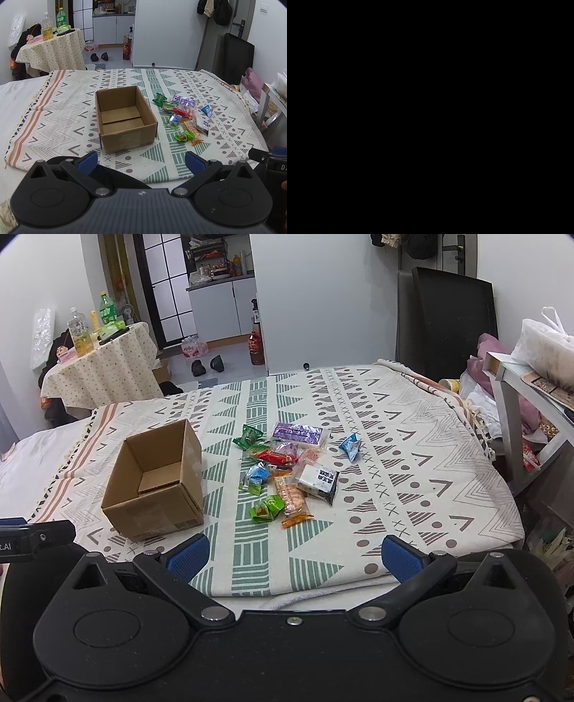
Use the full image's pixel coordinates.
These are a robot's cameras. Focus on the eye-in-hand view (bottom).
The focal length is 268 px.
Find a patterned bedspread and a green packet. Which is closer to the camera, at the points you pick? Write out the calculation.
Patterned bedspread: pixel (413, 457), depth ≈ 48.5 cm
Green packet: pixel (266, 509), depth ≈ 41.0 cm
Compare the depths: 41.0 < 48.5
Closer to the camera: green packet
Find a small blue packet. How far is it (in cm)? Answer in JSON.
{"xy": [349, 446], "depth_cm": 50.7}
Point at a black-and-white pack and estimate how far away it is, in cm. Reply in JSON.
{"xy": [319, 482], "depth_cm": 43.2}
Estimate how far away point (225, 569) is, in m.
0.361
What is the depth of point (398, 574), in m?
0.108
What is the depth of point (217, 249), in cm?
221.3
